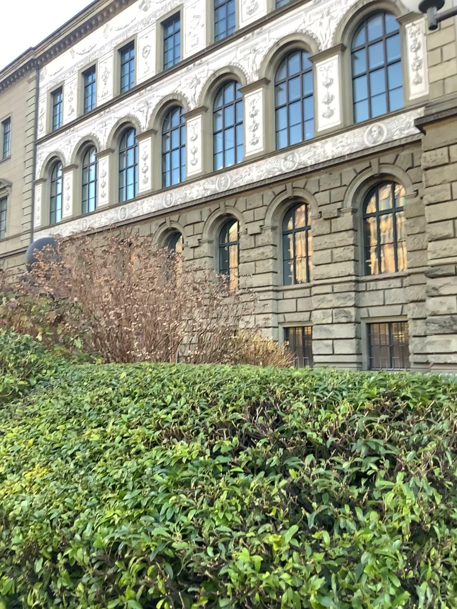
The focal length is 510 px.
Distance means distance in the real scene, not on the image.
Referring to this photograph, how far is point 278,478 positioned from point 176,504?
524mm

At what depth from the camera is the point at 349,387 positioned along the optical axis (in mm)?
3240

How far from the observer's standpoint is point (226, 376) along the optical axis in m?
4.00

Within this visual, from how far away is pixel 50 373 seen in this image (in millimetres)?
4902

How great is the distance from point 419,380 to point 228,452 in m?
1.25

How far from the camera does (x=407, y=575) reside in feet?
6.20

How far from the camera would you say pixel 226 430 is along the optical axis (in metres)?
3.06

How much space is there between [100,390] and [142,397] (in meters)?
0.45

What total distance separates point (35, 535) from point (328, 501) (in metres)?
1.70

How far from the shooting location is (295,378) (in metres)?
3.70

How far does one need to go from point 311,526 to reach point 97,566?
1160 mm

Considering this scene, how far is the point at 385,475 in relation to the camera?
2236 millimetres

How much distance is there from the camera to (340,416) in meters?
2.78

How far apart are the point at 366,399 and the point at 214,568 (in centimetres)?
137

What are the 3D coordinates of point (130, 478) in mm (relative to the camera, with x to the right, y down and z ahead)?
(-547, 1021, 2863)

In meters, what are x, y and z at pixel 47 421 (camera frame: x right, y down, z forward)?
(-1.39, 0.95, 3.91)

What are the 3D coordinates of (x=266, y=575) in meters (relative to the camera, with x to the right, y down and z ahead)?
(0.15, 1.05, 1.91)

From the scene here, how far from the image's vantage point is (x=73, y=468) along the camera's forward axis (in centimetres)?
320
